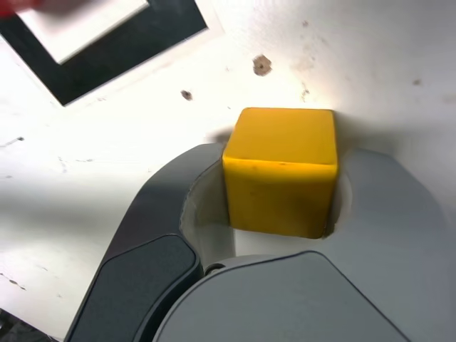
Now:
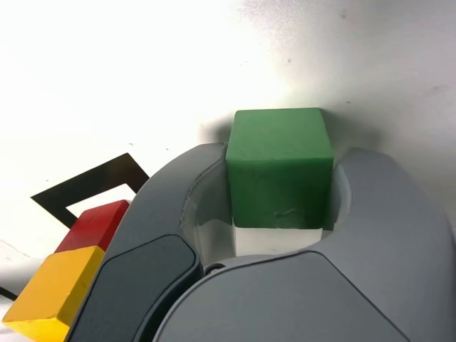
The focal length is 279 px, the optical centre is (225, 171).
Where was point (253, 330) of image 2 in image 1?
on the gripper
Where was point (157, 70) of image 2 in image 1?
out of view
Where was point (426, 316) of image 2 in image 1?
on the gripper
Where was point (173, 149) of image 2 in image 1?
out of view
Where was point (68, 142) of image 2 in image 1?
out of view
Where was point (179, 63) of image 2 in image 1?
out of view
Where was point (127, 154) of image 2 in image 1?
out of view
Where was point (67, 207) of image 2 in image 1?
out of view
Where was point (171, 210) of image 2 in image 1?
moved
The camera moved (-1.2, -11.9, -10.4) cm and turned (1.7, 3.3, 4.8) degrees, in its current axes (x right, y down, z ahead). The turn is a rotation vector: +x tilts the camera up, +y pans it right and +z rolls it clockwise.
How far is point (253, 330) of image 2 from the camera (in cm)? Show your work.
Match in image 1: it moves with the camera, so can't triangulate
Estimated depth: about 5.0 cm
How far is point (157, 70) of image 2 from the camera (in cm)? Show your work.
Match in image 1: out of view, so can't triangulate
Estimated depth: about 12.9 cm
